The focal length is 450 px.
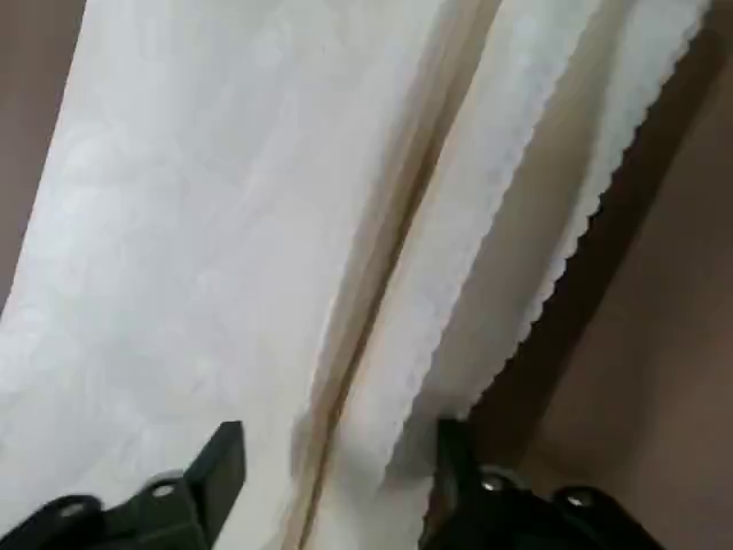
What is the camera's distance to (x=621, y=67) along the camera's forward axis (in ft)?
0.386

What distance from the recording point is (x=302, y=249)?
0.204 m

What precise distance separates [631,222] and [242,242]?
17.3 centimetres

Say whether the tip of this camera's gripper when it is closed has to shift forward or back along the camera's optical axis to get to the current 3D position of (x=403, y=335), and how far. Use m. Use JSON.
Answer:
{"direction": "back", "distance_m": 0.022}

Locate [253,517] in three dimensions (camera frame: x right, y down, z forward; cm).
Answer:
(-5.2, 10.9, 20.1)

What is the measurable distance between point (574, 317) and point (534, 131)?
0.060 m

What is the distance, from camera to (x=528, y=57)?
0.381 ft

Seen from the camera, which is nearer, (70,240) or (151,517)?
(151,517)

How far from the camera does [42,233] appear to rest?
1.147 ft

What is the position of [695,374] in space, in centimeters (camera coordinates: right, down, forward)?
(9.0, 2.7, 12.0)

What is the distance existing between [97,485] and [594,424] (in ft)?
0.949

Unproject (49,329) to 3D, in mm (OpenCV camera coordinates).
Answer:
(-238, 39, 328)

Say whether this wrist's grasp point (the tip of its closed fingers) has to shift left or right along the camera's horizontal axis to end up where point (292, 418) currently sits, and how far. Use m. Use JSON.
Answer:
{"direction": "left", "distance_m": 0.024}

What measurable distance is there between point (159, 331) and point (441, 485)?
191 millimetres

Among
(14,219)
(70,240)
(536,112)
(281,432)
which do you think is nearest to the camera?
(536,112)

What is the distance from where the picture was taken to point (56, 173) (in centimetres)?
34.9

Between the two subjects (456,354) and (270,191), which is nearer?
(456,354)

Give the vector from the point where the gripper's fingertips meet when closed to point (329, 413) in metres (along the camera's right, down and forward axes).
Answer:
(-0.006, -0.004, 0.008)

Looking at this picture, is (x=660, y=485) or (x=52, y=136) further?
(x=52, y=136)

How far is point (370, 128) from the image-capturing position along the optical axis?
18.4 centimetres

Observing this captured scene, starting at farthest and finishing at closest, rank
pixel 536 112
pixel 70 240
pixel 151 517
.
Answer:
pixel 70 240, pixel 536 112, pixel 151 517

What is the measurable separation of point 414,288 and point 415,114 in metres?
0.071

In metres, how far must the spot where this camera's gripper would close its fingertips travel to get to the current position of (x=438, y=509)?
0.040

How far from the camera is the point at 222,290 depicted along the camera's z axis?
23.2 centimetres

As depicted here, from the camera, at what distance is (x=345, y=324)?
16.3cm

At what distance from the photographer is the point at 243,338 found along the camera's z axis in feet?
0.720

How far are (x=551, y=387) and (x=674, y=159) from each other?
0.253 feet
